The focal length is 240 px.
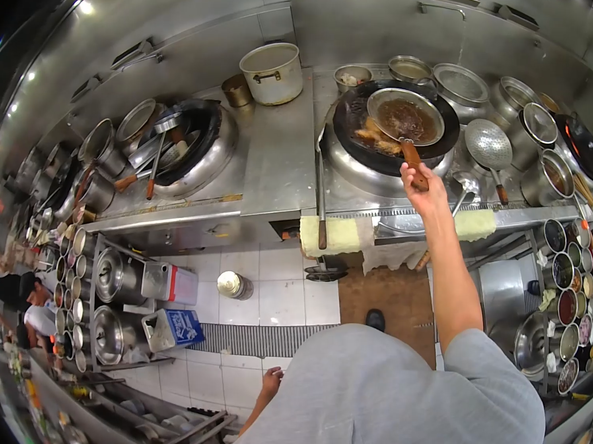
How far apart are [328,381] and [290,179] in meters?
0.73

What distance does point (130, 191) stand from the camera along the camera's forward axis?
1.24 metres

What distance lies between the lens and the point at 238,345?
155.3cm

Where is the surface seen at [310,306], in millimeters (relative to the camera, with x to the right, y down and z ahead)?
(85, 557, 1542)

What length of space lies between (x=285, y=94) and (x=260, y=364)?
1.63 metres

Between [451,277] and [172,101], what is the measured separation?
153.0cm

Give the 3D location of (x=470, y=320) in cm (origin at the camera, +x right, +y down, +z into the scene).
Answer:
(30.9, 17.9, 33.0)

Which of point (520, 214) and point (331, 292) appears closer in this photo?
point (520, 214)

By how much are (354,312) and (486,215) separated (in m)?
1.01

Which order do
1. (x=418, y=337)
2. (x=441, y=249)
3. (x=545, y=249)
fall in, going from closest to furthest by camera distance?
(x=441, y=249) < (x=545, y=249) < (x=418, y=337)

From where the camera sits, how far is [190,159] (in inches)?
38.30

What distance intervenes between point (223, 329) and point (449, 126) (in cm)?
181.9

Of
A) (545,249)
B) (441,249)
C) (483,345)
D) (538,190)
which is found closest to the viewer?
(483,345)

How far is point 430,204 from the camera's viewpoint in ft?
1.41

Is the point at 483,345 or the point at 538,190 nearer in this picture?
the point at 483,345

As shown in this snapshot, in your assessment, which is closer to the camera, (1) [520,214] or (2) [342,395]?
(2) [342,395]

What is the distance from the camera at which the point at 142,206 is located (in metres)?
1.15

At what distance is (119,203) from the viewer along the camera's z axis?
3.962 feet

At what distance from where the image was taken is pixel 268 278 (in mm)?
1667

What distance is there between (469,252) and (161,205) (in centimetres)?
191.1

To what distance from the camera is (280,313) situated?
158.1cm

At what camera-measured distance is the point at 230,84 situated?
1.23 m

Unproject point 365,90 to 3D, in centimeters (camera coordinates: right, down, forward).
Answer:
(26.3, -53.5, 85.6)
